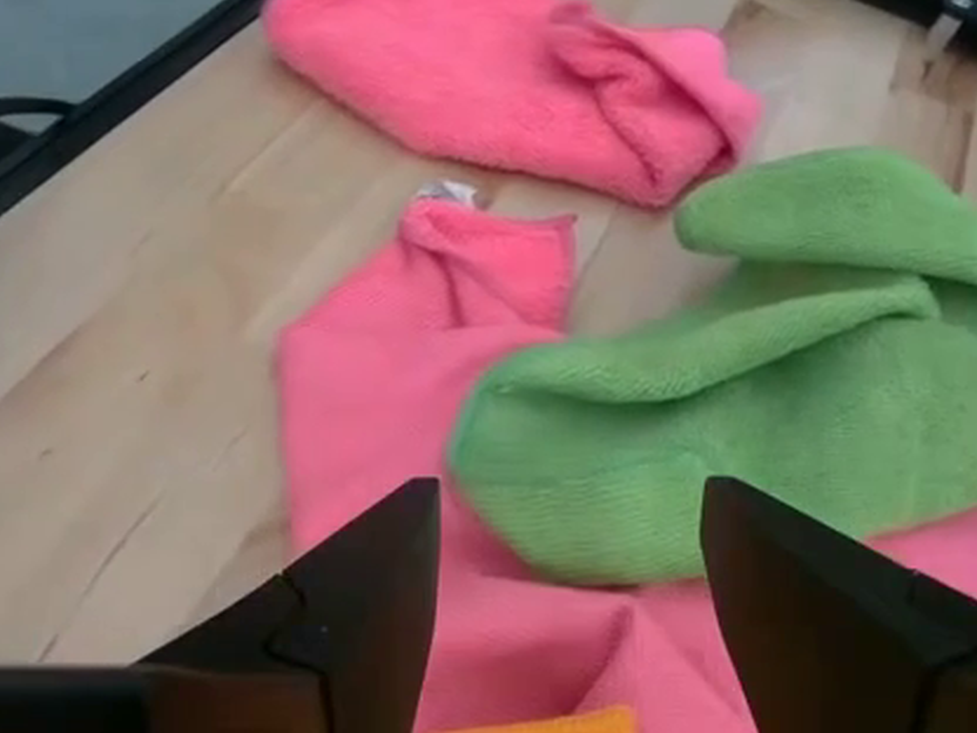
I need to move sideways to line up with the green towel located at column 879, row 381, and the move is 4 inches right.
In the gripper's camera frame, the direction toward the pink towel located at column 503, row 81 is up.
For the fingertips to be even with the green towel located at column 879, row 381, the arm must advance 5 inches.
Horizontally, the pink towel located at column 503, row 81 is offset from the gripper to the left.
